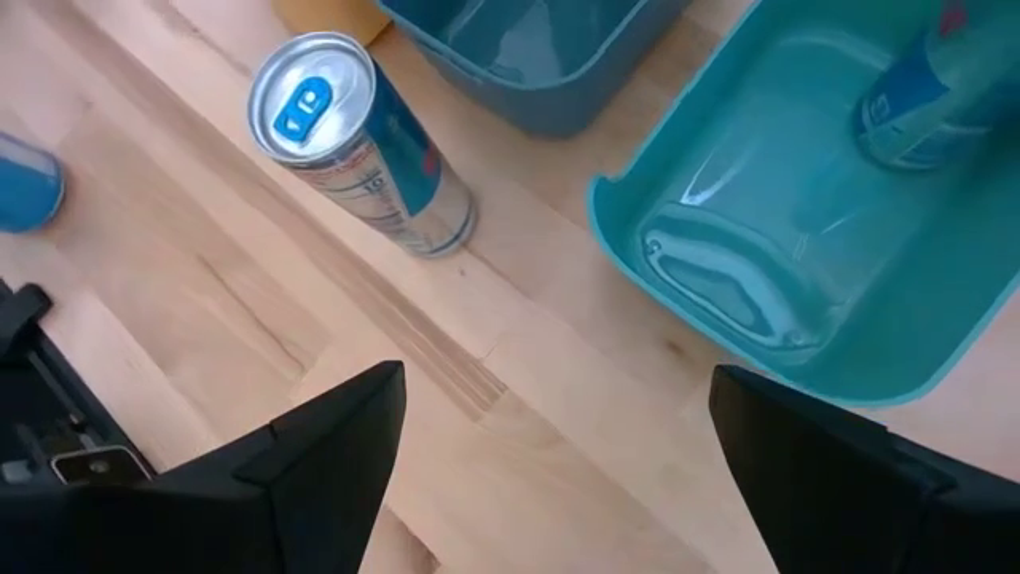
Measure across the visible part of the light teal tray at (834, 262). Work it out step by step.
True size ≈ 15.5 cm
Edge pixels: (704, 68), (985, 323)
Apparent size = √((985 − 704)² + (323 − 68)²) = 379 px
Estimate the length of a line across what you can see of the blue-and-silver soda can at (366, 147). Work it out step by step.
True size ≈ 4.7 cm
Edge pixels: (316, 186), (412, 114)
Apparent size = √((412 − 316)² + (186 − 114)²) = 120 px
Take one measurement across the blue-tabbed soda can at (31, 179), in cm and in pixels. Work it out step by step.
True size ≈ 5.8 cm
Edge pixels: (31, 145), (31, 230)
Apparent size = 230 − 145 = 85 px
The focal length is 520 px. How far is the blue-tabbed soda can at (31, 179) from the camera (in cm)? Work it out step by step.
Depth = focal length × true size ÷ apparent size = 520 × 5.8 ÷ 85 = 35.5 cm
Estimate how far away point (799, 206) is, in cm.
26.9
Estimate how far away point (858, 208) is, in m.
0.263
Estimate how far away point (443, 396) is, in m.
0.291
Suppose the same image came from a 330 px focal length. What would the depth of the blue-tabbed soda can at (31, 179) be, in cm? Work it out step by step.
Depth = focal length × true size ÷ apparent size = 330 × 5.8 ÷ 85 = 22.5 cm
